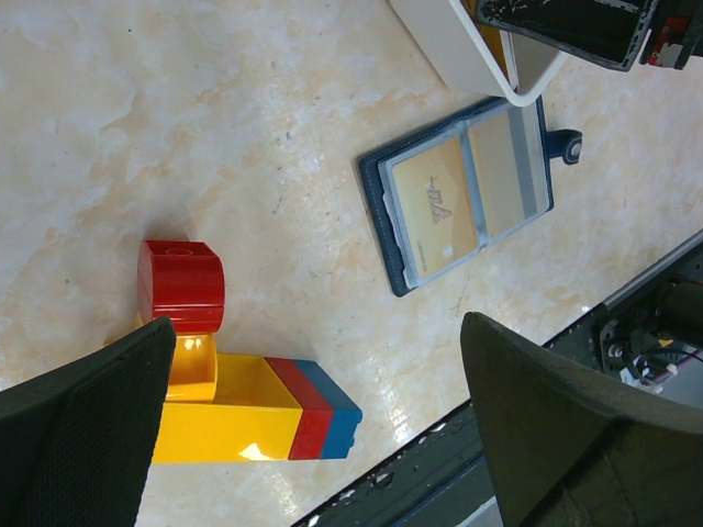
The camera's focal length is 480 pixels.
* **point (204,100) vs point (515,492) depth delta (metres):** 0.135
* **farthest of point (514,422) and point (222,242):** point (222,242)
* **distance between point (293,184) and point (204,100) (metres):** 0.069
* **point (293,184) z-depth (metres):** 0.283
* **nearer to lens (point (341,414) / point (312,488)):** point (341,414)
